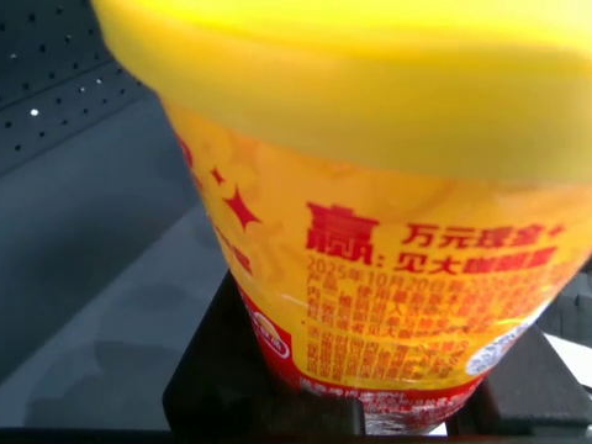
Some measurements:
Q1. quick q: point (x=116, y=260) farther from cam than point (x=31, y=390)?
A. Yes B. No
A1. A

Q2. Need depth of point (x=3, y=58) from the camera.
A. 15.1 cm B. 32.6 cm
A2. B

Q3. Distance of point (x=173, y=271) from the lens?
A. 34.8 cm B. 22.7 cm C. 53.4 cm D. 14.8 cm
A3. A

